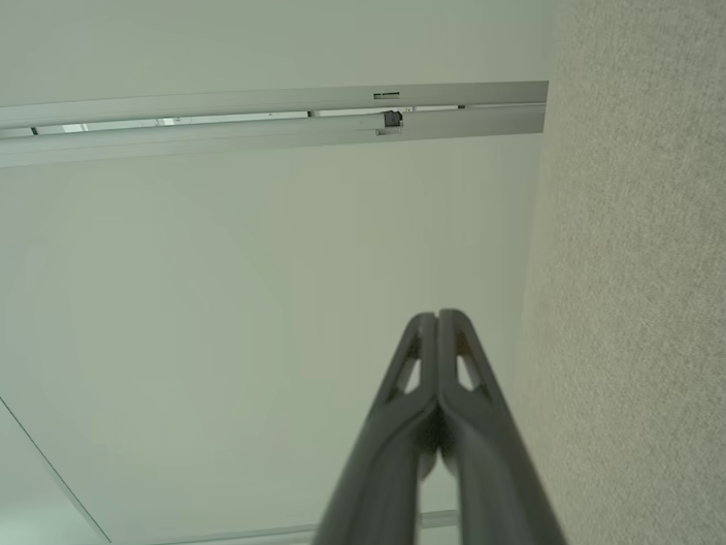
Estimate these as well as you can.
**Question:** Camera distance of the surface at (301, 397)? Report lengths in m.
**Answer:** Somewhere near 1.015 meters.

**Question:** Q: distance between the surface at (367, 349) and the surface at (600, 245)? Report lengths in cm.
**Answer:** Approximately 68.2 centimeters.

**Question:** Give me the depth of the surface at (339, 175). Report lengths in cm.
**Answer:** The camera is 75.7 centimeters from the surface at (339, 175).

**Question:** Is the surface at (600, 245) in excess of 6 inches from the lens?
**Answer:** yes

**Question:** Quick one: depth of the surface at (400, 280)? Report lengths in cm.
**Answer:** It's roughly 85.5 centimeters from the lens.

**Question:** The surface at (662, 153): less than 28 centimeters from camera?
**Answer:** yes

